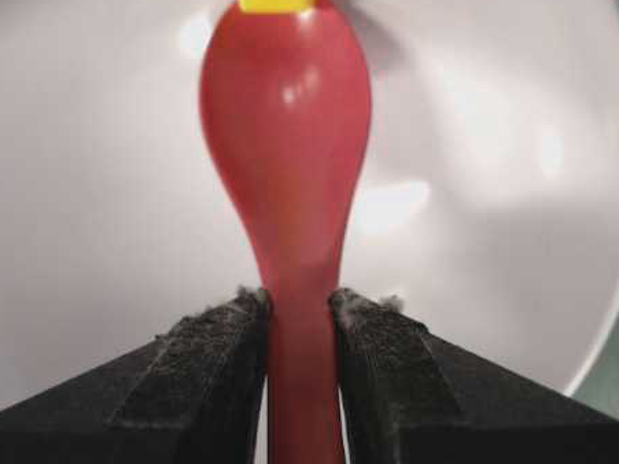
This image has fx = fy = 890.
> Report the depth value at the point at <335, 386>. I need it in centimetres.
13.7 centimetres
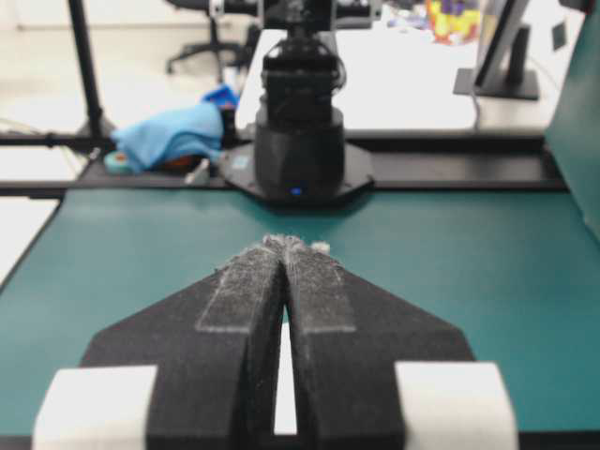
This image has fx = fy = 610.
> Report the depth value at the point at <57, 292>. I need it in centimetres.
64.1 centimetres
